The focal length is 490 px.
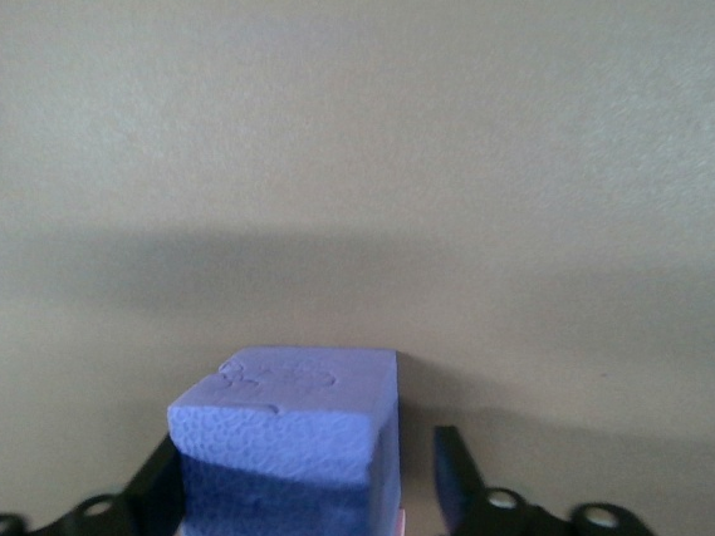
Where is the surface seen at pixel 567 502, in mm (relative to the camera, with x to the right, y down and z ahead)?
(77, 86, 180)

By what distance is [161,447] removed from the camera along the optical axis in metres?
0.14

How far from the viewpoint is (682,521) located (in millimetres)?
173

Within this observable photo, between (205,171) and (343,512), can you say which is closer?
(343,512)

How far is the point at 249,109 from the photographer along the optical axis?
0.18 meters

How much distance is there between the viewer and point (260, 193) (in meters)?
0.19

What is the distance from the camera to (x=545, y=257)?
170 mm

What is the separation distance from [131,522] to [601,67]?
0.18 meters

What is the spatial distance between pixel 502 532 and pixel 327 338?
103 mm

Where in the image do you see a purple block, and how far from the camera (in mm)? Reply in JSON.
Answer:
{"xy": [287, 437], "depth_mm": 124}

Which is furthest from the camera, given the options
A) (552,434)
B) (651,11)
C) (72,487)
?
(72,487)

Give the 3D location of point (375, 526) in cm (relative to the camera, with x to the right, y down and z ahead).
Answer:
(0.5, 7.0, 13.1)

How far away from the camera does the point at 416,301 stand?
18.1 centimetres

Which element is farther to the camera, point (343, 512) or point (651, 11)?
point (651, 11)

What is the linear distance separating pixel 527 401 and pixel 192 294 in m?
0.14

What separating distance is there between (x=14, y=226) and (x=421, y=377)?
0.614ft

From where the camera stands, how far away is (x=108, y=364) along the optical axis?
20.9 centimetres

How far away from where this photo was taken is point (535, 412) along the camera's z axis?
0.583 ft
